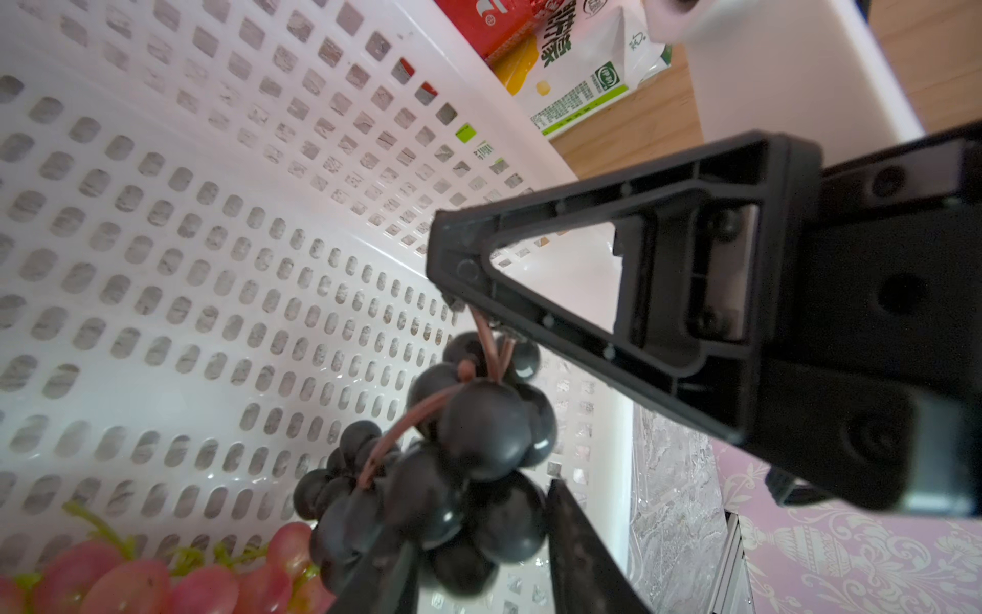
Depth-wise, along the approach, the white perforated plastic basket at (233,158) lies in front of the fingers by 0.104 meters.
Depth-wise, along the approach, the brown stem at (410,418) lies in front of the fingers by 0.006 meters.
The lateral offset of the brown stem at (410,418) from the gripper fingertips is 0.020 meters to the left.
The lateral correction needed for the white perforated plastic basket at (233,158) is to the left.
To bring the jaws onto the brown stem at (410,418) vertically in the wrist view, the gripper should travel 0.021 meters up.
